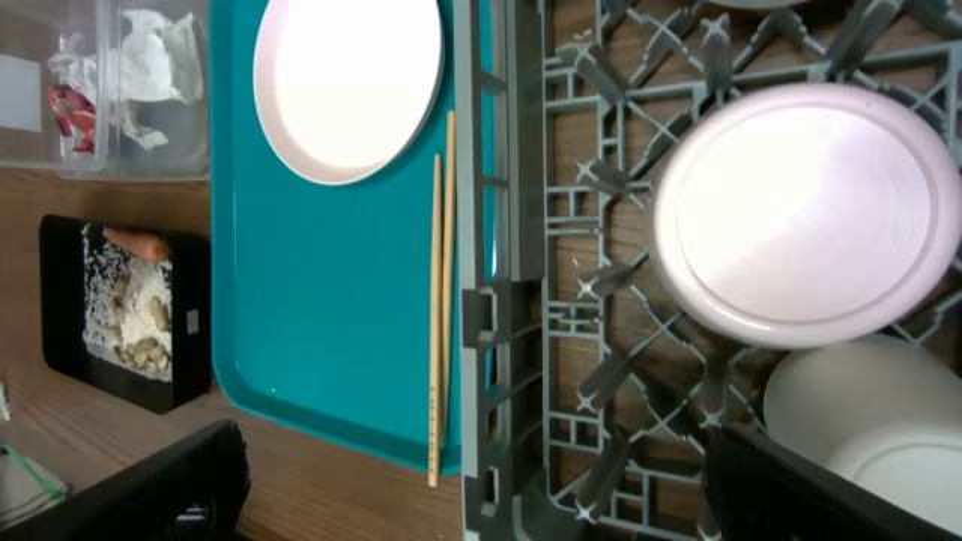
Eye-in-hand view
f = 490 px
With the gripper as reference, the teal tray located at (322, 247) sits to the left.
The forward offset of the plate located at (346, 65) from the gripper's fingertips along the tool axis is 13.6 in.
The distance between the lens and the teal tray located at (322, 247) is 16.3 in.
In the end effector frame, the vertical misalignment between the approach axis and the plate located at (346, 65) is 2.3 in up.
